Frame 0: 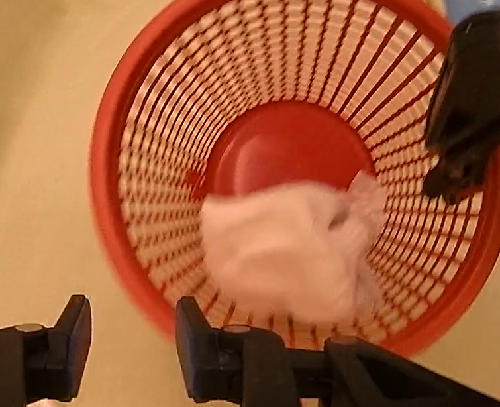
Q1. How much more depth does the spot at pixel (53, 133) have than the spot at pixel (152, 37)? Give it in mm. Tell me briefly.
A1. Roughly 269 millimeters.

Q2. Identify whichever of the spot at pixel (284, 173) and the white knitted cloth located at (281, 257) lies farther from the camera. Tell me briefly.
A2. The spot at pixel (284, 173), by depth.

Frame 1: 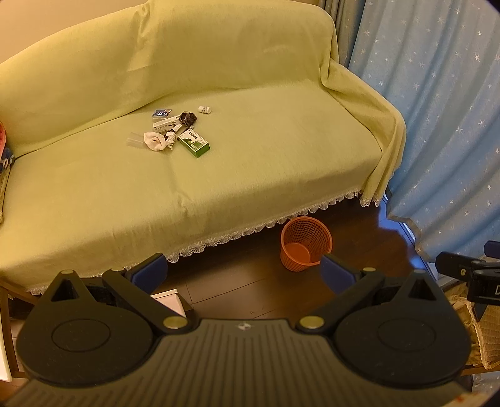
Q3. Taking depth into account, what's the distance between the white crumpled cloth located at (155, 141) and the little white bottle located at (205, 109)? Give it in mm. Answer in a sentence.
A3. I get 256 millimeters.

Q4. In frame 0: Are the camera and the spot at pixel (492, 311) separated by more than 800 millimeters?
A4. No.

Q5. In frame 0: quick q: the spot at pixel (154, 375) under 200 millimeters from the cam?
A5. No.

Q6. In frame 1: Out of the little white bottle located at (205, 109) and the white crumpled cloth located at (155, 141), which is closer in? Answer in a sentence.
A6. The white crumpled cloth is in front.

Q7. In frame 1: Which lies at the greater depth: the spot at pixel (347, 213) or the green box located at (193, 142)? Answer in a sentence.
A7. The farther one is the spot at pixel (347, 213).

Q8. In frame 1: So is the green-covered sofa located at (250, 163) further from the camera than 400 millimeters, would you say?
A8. Yes.

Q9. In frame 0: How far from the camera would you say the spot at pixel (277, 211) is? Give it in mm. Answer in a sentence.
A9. I'd say 256 millimeters.

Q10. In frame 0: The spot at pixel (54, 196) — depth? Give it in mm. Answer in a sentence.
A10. I'd say 447 millimeters.

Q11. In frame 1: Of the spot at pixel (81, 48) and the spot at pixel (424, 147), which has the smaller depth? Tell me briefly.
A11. Looks like the spot at pixel (81, 48).

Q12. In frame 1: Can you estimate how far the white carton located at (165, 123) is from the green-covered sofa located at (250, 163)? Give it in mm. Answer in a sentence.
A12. The distance is about 363 millimeters.

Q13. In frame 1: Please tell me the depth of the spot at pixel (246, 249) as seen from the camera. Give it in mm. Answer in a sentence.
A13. I'd estimate 1026 millimeters.

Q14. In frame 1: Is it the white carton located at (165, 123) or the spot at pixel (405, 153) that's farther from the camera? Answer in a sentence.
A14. The farther one is the spot at pixel (405, 153).

